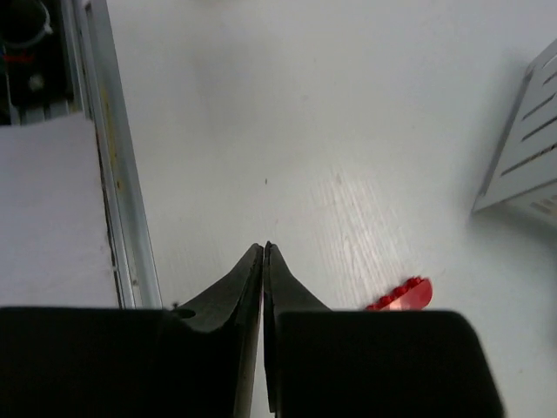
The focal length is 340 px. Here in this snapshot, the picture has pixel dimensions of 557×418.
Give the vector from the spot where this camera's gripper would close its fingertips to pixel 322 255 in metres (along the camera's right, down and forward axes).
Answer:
(0.050, 0.025, 0.195)

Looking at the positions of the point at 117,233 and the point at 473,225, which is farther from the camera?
the point at 117,233

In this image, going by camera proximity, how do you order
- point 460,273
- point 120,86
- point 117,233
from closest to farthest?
point 460,273, point 117,233, point 120,86

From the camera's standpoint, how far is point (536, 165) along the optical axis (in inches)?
10.26

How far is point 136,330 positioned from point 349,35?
0.44m

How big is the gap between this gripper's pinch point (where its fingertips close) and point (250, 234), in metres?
0.20

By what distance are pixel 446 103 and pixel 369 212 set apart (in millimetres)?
152

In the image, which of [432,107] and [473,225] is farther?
[432,107]

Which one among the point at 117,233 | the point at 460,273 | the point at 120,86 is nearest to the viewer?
the point at 460,273

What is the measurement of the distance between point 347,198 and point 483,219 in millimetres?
138

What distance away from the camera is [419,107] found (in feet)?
1.22

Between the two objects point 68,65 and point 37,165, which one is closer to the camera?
point 37,165

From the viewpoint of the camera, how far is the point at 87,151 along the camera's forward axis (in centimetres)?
38.2

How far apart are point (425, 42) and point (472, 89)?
7.7 cm

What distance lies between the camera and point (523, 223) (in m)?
0.34

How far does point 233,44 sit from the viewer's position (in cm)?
40.5

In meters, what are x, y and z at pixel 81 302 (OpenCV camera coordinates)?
(-0.201, 0.090, 0.344)

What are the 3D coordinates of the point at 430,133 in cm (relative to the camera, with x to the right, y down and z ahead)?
(16.3, -8.7, 36.5)

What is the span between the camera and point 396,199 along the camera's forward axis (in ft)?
1.16

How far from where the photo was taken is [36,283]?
13.85 inches

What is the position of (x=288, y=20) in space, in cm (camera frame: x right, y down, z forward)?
(1.2, -23.3, 40.7)

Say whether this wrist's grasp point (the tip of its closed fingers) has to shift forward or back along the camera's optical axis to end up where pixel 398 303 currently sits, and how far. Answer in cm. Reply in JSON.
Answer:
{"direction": "forward", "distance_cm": 14.9}

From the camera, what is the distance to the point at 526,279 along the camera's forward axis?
1.072ft

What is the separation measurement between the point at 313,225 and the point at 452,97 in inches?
8.31

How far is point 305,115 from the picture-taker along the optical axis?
379 mm

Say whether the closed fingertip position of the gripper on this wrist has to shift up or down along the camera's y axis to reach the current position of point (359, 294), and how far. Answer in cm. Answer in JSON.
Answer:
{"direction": "down", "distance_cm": 6.2}

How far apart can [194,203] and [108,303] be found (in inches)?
5.24
